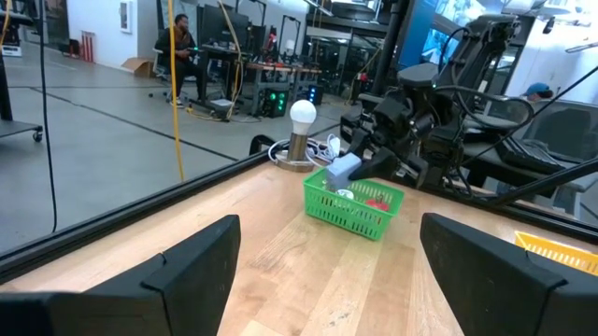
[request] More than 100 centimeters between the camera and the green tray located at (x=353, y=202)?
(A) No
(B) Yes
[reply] (A) No
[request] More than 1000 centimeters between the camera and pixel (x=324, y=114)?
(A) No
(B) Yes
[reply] (A) No
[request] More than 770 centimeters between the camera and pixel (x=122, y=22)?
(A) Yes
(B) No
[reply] (B) No
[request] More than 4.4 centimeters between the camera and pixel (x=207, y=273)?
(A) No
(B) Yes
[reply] (B) Yes
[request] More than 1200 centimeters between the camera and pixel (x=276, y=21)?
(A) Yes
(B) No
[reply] (B) No
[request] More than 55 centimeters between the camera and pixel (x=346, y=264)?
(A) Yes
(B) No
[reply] (B) No
